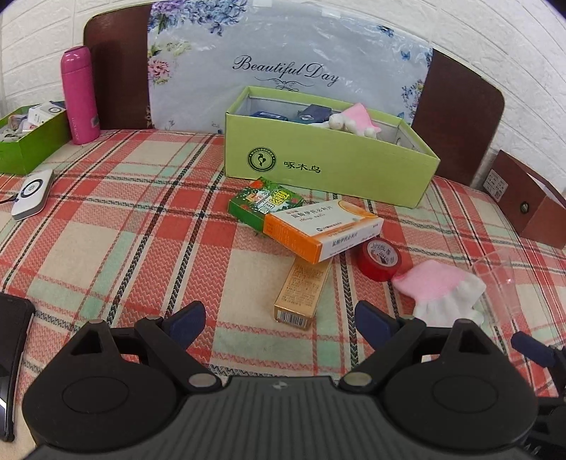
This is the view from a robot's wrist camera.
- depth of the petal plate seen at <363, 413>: petal plate not visible
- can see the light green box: true
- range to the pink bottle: 12.5 in
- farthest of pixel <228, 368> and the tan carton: the tan carton
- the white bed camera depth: not in view
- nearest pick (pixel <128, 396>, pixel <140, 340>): pixel <128, 396>
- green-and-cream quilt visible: false
